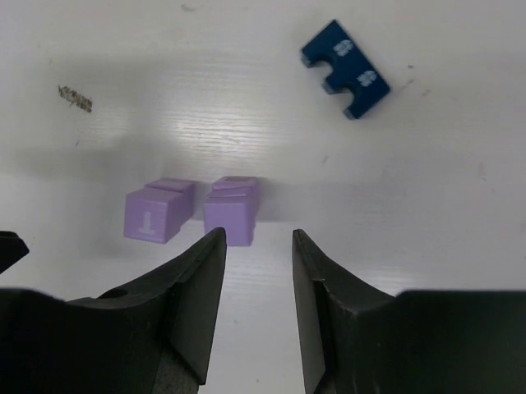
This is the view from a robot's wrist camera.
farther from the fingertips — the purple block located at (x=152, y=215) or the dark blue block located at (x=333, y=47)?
the dark blue block
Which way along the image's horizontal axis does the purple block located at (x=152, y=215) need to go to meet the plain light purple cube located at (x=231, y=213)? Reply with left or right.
right
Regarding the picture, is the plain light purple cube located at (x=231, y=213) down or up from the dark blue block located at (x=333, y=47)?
down
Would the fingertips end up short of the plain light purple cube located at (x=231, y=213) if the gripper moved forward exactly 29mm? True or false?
true
